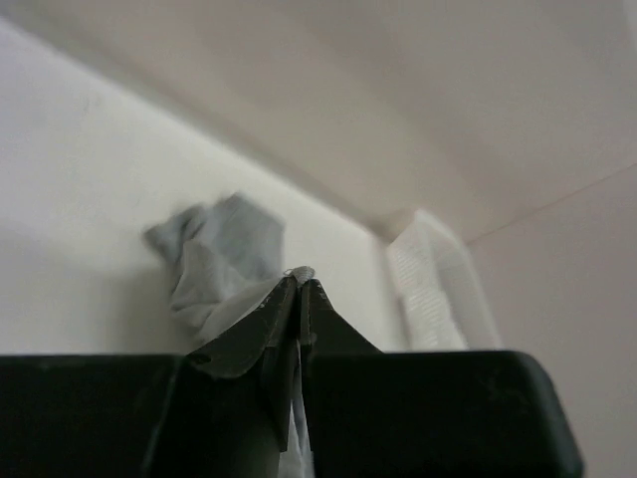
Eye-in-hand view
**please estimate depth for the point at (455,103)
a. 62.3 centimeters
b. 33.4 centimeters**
a.

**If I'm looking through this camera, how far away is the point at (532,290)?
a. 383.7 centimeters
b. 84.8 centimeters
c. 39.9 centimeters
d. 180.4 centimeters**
b.

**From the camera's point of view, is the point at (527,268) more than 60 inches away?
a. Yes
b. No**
b.

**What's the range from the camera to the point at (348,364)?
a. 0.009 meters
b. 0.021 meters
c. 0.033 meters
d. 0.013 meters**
c.

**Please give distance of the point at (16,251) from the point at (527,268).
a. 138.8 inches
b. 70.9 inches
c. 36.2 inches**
c.

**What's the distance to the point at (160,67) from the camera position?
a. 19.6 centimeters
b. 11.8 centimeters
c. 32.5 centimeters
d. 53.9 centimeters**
d.

